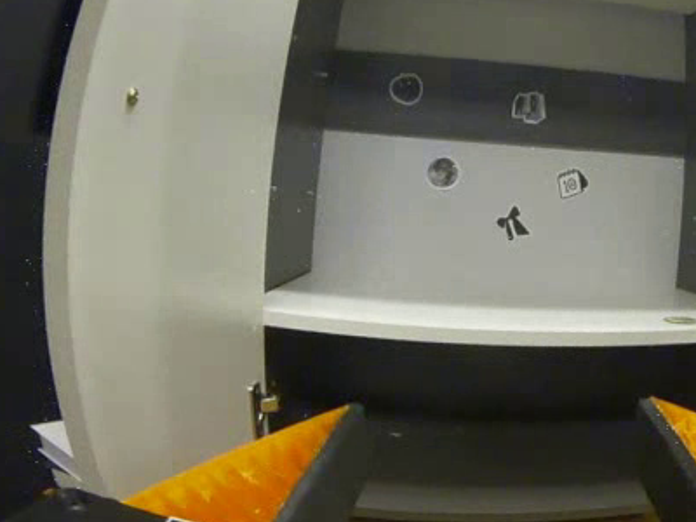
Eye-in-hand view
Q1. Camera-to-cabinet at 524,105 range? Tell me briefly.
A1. Around 621 millimeters.

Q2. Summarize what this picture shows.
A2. An open white and grey cabinet with five black-and-white stickers or cutouts inside, seen from between a gripper's orange and black fingers.

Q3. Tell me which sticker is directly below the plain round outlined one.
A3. The round one resembling a full moon.

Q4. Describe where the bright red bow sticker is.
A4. The bow sticker is black, not red; it's the lowest of the stickers.

